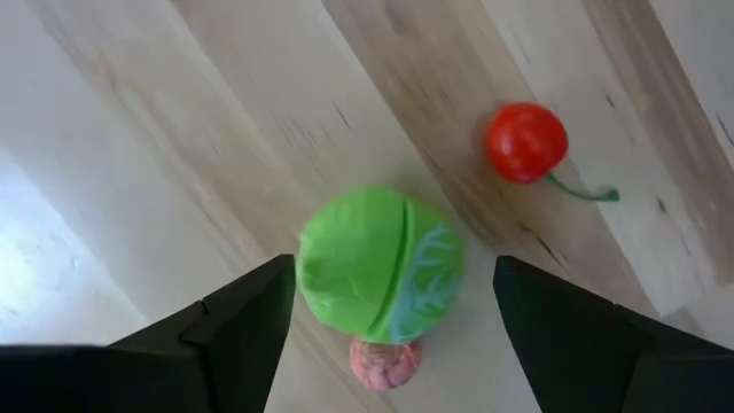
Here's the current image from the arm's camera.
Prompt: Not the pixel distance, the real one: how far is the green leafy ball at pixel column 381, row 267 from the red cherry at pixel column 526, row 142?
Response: 5.7 centimeters.

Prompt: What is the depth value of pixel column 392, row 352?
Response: 13.0 centimeters.

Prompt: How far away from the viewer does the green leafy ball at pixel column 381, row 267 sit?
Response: 10.1 centimeters.

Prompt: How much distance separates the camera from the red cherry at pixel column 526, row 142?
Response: 11.0 centimeters.

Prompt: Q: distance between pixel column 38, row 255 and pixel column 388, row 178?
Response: 14.4 centimeters.

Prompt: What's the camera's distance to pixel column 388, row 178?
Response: 13.2 centimeters.

